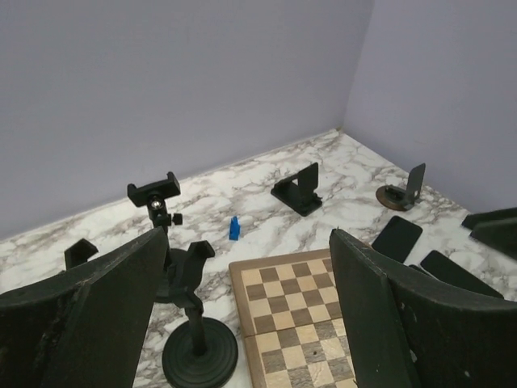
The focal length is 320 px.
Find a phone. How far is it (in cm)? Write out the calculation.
Position in the image: (399, 236)
Edge pixels: (383, 229), (412, 247)
Size in pixels = sqrt((412 - 383)^2 + (247 - 229)^2) = 34 px
Physical size ≈ 7.0 cm
Distance from the camera = focal length * physical size / size in pixels = 320 * 7.0 / 34 = 65.9 cm
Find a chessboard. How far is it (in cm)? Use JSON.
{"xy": [293, 331], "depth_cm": 49.1}
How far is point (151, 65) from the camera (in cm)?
60.1
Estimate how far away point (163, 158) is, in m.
0.736
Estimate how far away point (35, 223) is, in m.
0.644
